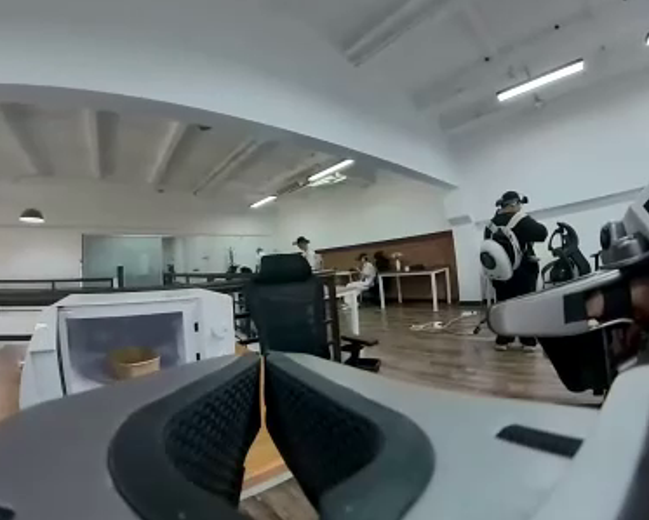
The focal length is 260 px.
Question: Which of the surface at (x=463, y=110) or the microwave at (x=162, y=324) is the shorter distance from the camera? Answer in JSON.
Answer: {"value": "microwave at (x=162, y=324)"}

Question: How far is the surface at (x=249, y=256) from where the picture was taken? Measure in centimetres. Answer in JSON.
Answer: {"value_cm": 540.1}

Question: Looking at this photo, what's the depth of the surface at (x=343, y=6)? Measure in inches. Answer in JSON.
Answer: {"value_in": 85.3}

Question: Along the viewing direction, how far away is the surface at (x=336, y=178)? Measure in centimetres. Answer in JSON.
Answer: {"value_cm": 525.4}

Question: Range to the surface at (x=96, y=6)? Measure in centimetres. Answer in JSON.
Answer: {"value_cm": 83.7}

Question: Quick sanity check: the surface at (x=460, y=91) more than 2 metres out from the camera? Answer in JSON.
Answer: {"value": true}

